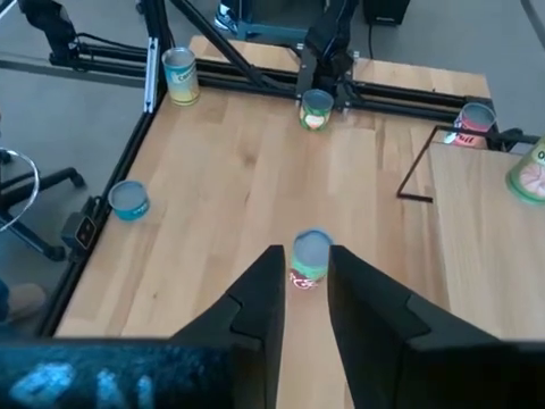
> Stitching this image onto the right end of a panorama, would the yellow-green can at (177,58) sit nearer the stitch line than the far edge?
yes
> Which direction would be a mistaken instruction for sliding from the yellow-green can at (177,58) over to the pink-labelled can at (477,117) in this image, right or left?
left
